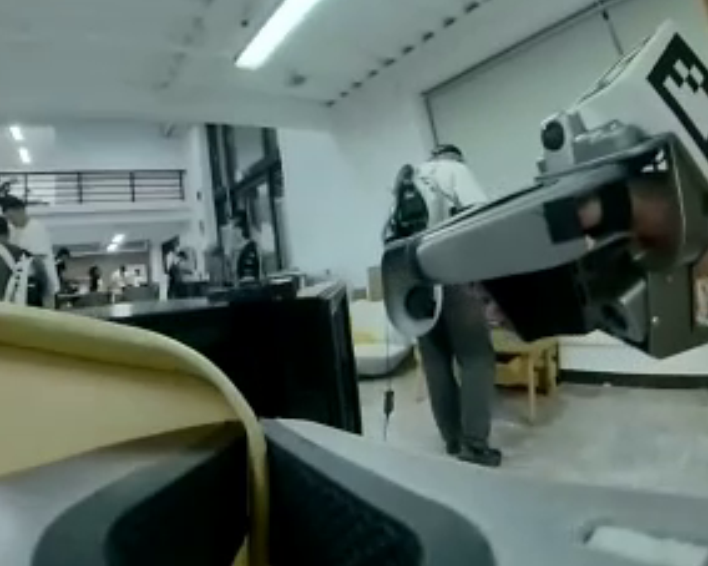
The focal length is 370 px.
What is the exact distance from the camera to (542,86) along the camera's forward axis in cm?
282.4

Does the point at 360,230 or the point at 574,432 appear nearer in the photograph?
the point at 574,432

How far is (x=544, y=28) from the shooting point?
260.8 cm

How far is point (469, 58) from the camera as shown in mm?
3023

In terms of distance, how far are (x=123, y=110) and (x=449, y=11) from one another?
3031mm

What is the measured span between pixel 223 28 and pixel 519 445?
129.81 inches

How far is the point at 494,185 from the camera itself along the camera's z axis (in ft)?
10.806

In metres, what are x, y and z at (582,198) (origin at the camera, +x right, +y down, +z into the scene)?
(0.102, -0.034, 0.161)

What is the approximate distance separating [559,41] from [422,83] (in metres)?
1.268

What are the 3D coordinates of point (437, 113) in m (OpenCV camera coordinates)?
(0.871, -1.625, 3.541)

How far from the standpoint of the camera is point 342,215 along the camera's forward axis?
441.9cm

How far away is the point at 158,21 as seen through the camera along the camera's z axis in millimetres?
2027

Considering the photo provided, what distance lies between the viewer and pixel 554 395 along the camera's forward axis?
2.587 meters

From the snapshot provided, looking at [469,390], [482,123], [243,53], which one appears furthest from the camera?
[482,123]

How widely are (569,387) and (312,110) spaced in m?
3.629

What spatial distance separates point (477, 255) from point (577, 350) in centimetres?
308.1

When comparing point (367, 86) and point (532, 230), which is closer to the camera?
point (532, 230)

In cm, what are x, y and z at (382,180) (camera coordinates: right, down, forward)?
(32.2, -105.9, 392.4)

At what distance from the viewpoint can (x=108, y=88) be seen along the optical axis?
102.95 inches

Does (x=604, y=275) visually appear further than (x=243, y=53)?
No

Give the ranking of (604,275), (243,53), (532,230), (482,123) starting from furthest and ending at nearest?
(482,123) > (243,53) > (604,275) > (532,230)

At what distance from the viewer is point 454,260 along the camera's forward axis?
0.589ft

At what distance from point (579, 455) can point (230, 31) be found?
134.98 inches
